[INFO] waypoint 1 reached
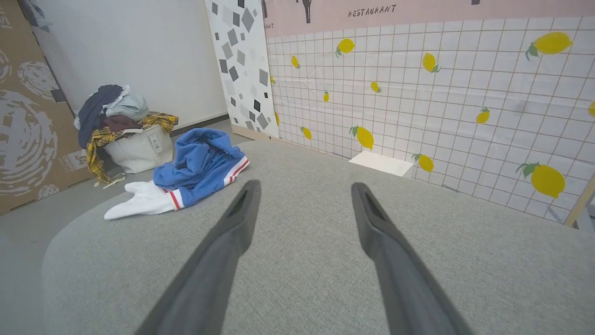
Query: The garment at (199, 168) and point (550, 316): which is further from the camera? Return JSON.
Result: {"answer": "garment at (199, 168)"}
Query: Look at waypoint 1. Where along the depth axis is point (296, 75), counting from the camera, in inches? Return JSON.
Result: {"answer_in": 44.1}
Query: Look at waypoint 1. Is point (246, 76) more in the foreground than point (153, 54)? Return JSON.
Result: {"answer": true}
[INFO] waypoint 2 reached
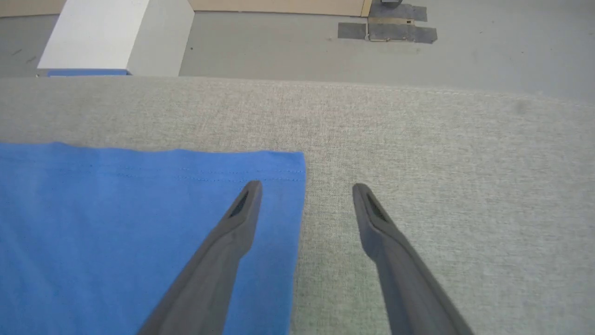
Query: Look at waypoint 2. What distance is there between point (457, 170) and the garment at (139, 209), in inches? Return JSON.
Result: {"answer_in": 8.4}
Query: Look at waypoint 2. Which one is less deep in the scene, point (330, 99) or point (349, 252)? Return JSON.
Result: {"answer": "point (349, 252)"}
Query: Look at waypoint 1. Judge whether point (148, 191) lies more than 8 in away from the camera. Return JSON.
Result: {"answer": true}
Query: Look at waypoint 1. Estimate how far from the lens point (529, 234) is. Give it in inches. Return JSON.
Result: {"answer_in": 11.1}
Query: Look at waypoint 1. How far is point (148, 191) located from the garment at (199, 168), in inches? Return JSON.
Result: {"answer_in": 4.5}
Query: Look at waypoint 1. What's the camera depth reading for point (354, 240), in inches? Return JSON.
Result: {"answer_in": 11.3}
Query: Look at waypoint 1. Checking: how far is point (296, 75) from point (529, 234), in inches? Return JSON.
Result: {"answer_in": 40.9}
